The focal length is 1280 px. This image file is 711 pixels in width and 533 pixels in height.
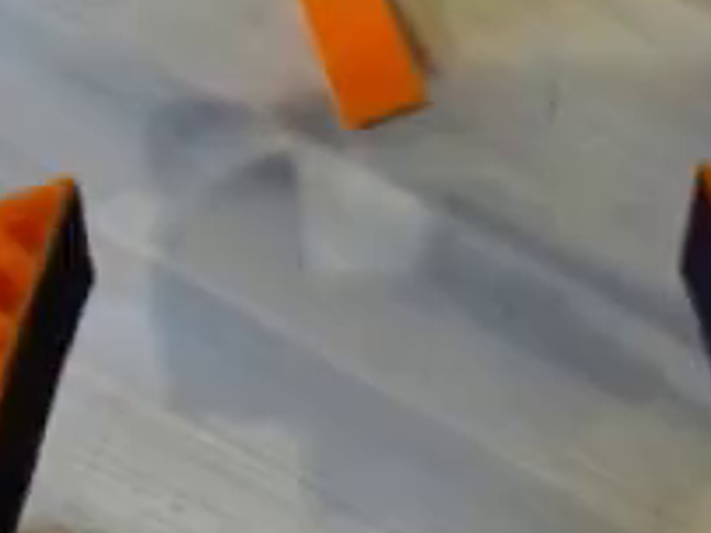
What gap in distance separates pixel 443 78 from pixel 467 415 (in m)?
0.102

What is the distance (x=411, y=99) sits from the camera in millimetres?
364

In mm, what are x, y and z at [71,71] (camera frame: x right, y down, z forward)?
(-83, -57, 371)

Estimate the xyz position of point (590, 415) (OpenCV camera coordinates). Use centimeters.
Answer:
(7.1, 4.5, 39.3)

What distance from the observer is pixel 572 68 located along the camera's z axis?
1.229 ft

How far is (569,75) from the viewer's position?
0.375 meters

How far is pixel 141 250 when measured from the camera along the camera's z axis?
0.381m

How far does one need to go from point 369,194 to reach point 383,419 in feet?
0.224

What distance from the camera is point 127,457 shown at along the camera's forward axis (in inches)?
15.45

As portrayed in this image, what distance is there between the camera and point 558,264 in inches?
15.15

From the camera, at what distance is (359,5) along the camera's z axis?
1.181ft

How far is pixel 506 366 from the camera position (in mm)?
390

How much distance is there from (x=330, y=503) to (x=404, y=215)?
91 mm

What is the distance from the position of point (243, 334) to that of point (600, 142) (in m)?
0.121

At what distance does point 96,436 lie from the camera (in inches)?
15.39

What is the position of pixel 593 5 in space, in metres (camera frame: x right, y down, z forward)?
(0.070, -0.077, 0.371)
